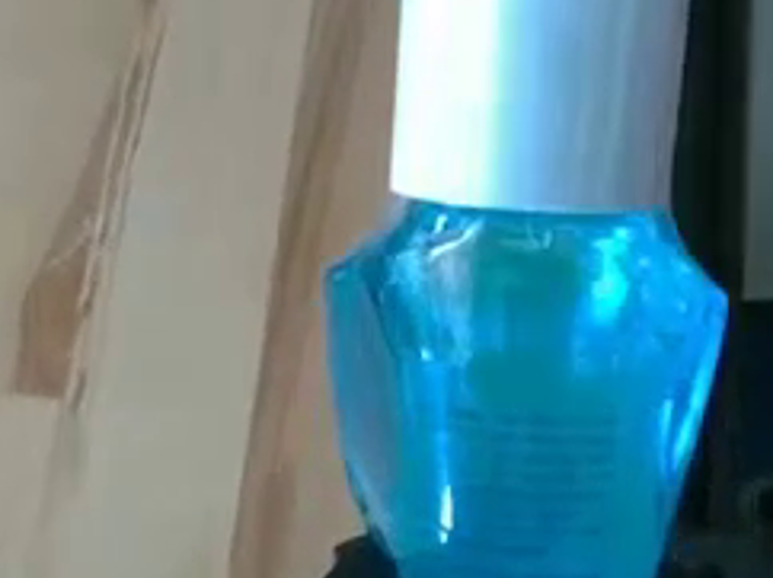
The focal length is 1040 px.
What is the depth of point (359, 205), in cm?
25.5
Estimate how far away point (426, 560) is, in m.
0.091
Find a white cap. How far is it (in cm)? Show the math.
Location: (541, 55)
Endpoints: (400, 57), (678, 79)
Span in pixels = sqrt((678 - 400)**2 + (79 - 57)**2) = 279 px
Physical span ~ 2.2 cm
Depth = focal length * physical span / span in pixels = 1040 * 2.2 / 279 = 8.2 cm
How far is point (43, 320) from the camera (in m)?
0.244
